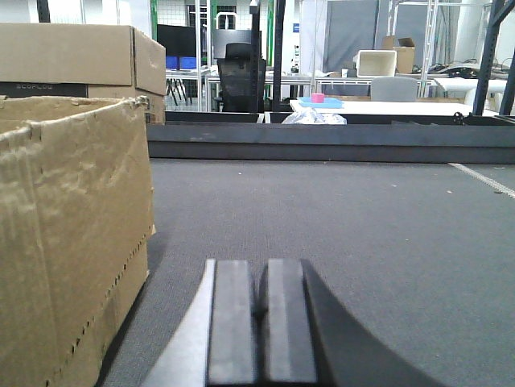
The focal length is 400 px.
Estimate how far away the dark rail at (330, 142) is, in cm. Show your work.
Actual size: about 8.0 cm
Edge pixels: (330, 160), (331, 126)
Size in pixels = sqrt((331 - 330)^2 + (160 - 126)^2) = 34 px
Distance from the camera = focal length * actual size / size in pixels = 400 * 8.0 / 34 = 94.1 cm
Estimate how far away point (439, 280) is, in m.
0.450
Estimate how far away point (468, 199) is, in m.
0.717
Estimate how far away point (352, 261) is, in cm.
48.6
